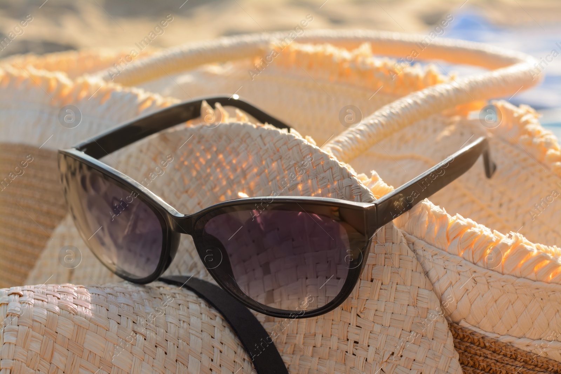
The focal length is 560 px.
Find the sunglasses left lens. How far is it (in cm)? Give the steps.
Position in the image: (113, 221)
Endpoints: (63, 156), (154, 271)
Size in pixels = sqrt((154 - 63)**2 + (271 - 156)**2) = 147 px
Physical size ~ 6.3 cm
Depth = focal length * physical size / size in pixels = 560 * 6.3 / 147 = 24.0 cm
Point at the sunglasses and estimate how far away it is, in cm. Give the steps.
Position in the image: (240, 228)
Endpoints: (68, 204), (489, 174)
Size in pixels = sqrt((489 - 68)**2 + (204 - 174)**2) = 422 px
Physical size ~ 15.6 cm
Depth = focal length * physical size / size in pixels = 560 * 15.6 / 422 = 20.7 cm
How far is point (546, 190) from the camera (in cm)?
25.2
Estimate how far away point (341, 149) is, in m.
0.218
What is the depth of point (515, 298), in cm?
18.6
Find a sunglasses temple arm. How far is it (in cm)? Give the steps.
Position in the image: (163, 124)
Endpoints: (75, 145), (279, 120)
Size in pixels = sqrt((279 - 75)**2 + (145 - 120)**2) = 206 px
Physical size ~ 9.7 cm
Depth = focal length * physical size / size in pixels = 560 * 9.7 / 206 = 26.4 cm
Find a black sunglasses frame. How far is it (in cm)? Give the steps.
Position in the image: (186, 224)
Endpoints: (61, 180), (489, 177)
Size in pixels = sqrt((489 - 61)**2 + (180 - 177)**2) = 428 px
Physical size ~ 16.1 cm
Depth = focal length * physical size / size in pixels = 560 * 16.1 / 428 = 21.1 cm
